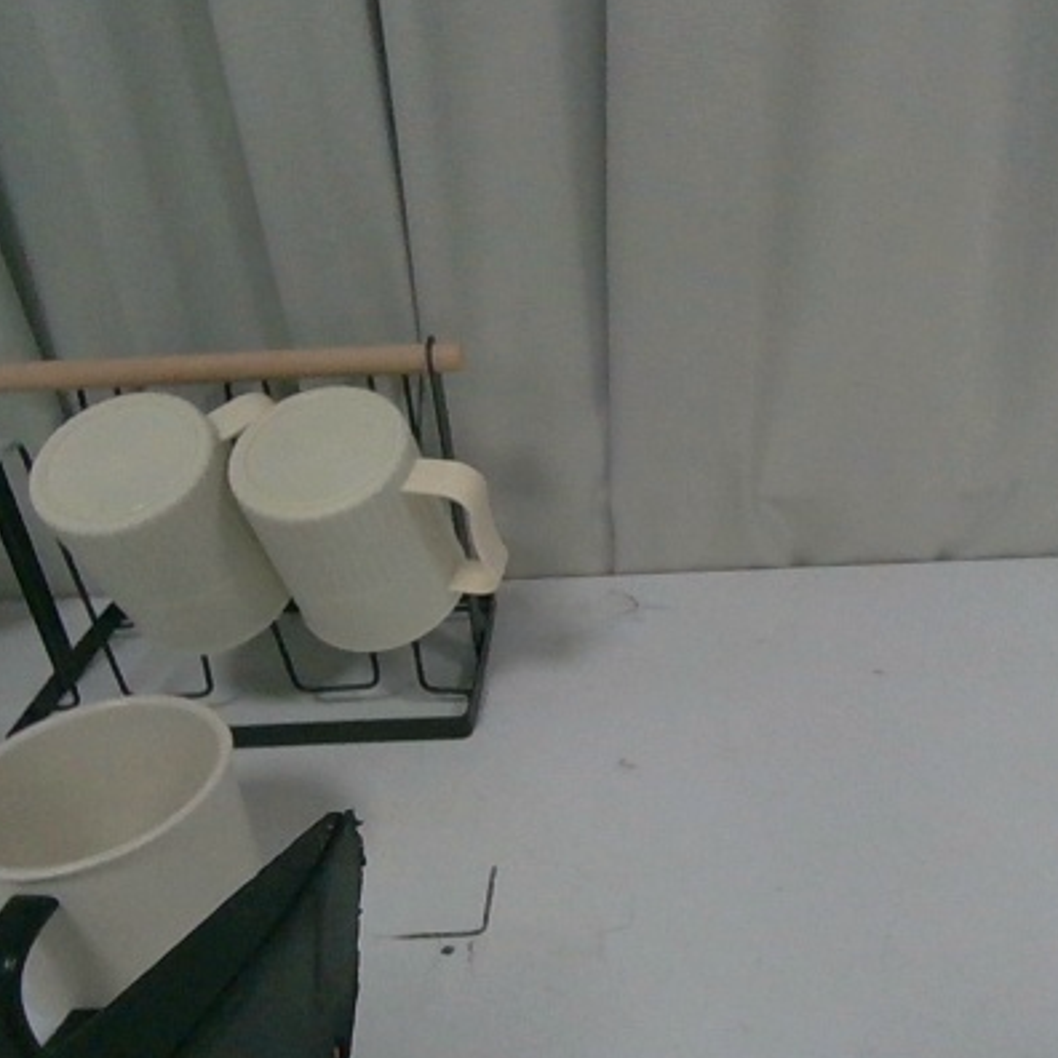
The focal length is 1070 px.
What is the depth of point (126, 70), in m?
0.467
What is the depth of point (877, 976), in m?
0.399
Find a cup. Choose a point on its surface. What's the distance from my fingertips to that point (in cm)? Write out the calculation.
Where the fingertips would meet: at (750, 818), depth: about 10.0 cm
Cup: at (126, 479), depth: about 42.9 cm
Forward = object depth - fingertip depth = 42.9 - 10.0 = 32.9 cm
Right of the fingertips: about -22.7 cm
Down from the fingertips: about -6.3 cm
Total distance = sqrt(forward^2 + right^2 + down^2) = sqrt(32.9^2 + (-22.7)^2 + (-6.3)^2) = 40.5 cm
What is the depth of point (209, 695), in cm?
55.7
